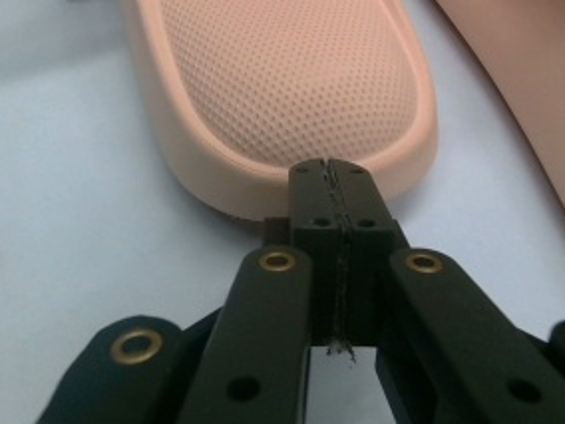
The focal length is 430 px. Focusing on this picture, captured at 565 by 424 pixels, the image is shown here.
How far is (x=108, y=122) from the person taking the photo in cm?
14.7

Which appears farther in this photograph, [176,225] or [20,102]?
[20,102]

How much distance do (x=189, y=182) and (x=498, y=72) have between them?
119 millimetres

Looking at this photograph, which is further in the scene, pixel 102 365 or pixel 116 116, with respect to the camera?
pixel 116 116

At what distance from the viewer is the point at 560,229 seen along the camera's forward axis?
0.131 metres

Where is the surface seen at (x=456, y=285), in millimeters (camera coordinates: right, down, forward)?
(28, 12, 70)

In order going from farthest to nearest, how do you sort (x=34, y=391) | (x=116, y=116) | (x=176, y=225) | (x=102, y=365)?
(x=116, y=116), (x=176, y=225), (x=34, y=391), (x=102, y=365)

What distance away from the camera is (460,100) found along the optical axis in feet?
0.520

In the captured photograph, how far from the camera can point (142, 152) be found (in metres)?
0.141

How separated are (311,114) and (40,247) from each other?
3.31 inches

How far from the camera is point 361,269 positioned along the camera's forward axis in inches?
3.14

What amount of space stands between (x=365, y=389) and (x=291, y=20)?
104 millimetres

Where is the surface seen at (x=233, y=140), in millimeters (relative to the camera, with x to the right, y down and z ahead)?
(-12, -17, 105)

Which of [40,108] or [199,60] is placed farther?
[40,108]

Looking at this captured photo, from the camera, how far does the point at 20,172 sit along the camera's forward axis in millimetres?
136

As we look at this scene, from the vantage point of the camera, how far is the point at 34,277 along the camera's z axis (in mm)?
118

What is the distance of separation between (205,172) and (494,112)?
11.3 centimetres

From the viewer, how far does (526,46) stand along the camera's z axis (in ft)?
0.466

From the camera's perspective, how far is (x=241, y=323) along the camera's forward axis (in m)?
0.062

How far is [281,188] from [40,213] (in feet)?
0.247

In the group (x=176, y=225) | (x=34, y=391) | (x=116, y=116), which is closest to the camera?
(x=34, y=391)

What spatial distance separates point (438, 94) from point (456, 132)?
0.019 meters

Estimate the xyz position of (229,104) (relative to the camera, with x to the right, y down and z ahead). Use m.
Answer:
(-0.014, -0.029, 0.116)
